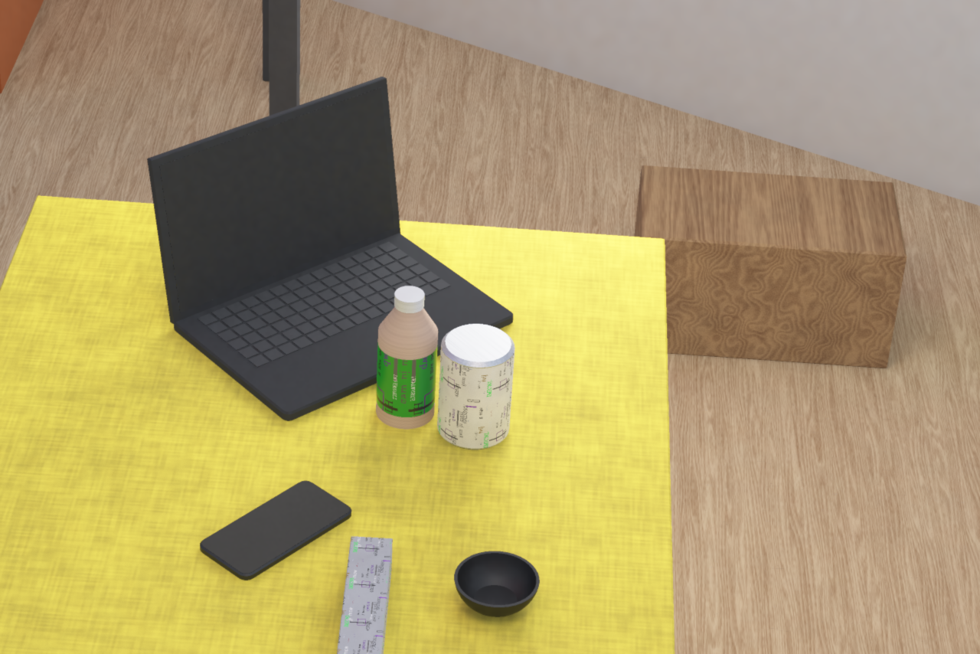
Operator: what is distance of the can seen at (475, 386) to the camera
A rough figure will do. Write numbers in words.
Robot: Eight feet
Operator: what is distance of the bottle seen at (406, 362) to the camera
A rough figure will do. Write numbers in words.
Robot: Eight feet
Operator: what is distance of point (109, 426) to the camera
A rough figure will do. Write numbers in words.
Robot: Eight feet
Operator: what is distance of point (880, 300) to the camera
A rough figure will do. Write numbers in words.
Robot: Thirteen feet
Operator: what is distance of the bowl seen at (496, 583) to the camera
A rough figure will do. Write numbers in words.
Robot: Seven feet
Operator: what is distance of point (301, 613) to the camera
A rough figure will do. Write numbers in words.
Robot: Seven feet
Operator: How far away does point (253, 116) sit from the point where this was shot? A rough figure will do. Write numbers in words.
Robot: Fifteen feet
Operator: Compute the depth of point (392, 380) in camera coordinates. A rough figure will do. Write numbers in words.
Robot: Eight feet
